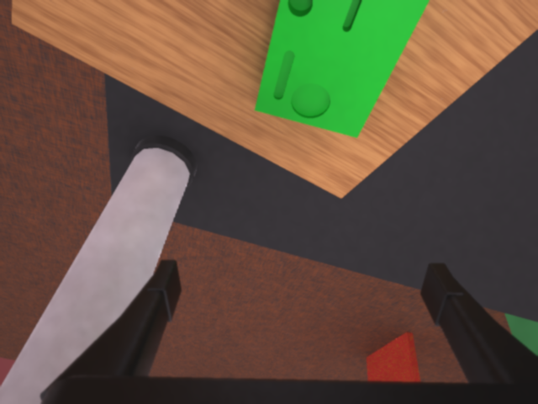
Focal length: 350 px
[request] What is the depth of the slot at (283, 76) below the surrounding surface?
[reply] about 0.004m
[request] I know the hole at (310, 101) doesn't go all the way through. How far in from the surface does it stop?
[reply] about 0.004m
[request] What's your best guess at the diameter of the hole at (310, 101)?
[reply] about 0.041m
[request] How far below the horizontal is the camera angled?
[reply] about 43°
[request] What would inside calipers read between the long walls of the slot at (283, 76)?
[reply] about 0.010m
